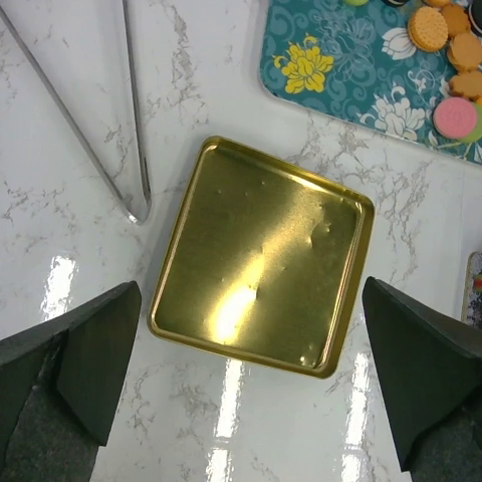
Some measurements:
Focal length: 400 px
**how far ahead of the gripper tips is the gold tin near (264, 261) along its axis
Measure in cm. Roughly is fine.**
13 cm.

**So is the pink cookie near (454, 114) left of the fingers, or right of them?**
Right.

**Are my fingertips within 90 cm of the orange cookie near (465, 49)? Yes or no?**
Yes.

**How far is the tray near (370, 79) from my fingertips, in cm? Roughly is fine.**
34 cm.

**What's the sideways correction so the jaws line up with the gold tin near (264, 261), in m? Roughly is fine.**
Right: 0.01 m.

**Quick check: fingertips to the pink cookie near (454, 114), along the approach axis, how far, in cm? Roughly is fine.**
29 cm.

